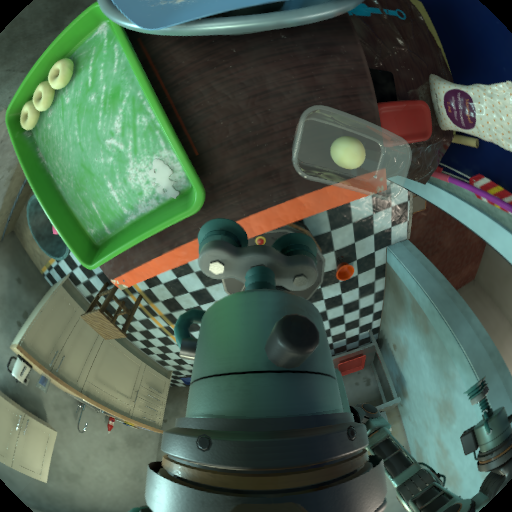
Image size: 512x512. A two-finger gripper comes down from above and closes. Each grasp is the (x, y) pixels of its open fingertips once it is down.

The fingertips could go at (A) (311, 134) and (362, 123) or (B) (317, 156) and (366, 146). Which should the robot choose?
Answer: B

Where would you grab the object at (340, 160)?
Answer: [[338, 172], [347, 129]]

